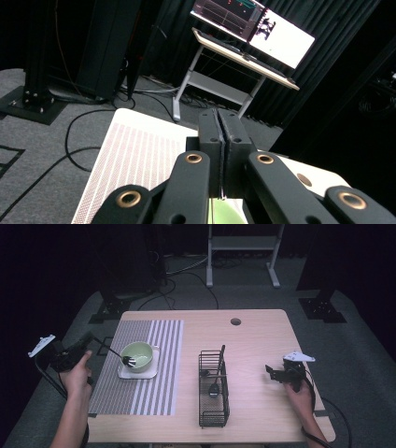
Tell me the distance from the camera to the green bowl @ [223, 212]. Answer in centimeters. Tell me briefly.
That's 28.6 centimeters.
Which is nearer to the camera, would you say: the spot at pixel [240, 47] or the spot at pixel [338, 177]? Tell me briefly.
That's the spot at pixel [338, 177].
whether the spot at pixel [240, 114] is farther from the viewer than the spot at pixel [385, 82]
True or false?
true
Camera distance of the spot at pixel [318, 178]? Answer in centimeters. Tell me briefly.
It's 64.2 centimeters away.
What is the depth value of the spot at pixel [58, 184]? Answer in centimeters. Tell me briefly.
The depth is 93.3 centimeters.
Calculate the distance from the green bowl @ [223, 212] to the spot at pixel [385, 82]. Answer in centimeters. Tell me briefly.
Close to 172.6 centimeters.
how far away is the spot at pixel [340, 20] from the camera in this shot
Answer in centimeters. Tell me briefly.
Somewhere near 225.1 centimeters.
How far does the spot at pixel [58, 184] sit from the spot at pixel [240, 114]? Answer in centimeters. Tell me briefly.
Just about 179.6 centimeters.
